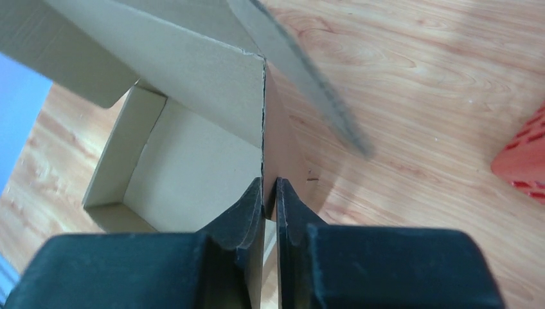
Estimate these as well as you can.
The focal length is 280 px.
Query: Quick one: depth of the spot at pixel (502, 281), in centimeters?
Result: I'd say 26.6cm.
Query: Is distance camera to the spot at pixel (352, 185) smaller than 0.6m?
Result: Yes
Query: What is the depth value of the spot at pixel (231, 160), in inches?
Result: Roughly 14.6in from the viewpoint.
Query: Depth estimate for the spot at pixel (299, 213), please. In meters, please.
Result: 0.095m.
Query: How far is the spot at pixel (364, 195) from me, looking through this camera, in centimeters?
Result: Roughly 31.7cm.
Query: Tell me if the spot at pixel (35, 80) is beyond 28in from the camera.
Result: No
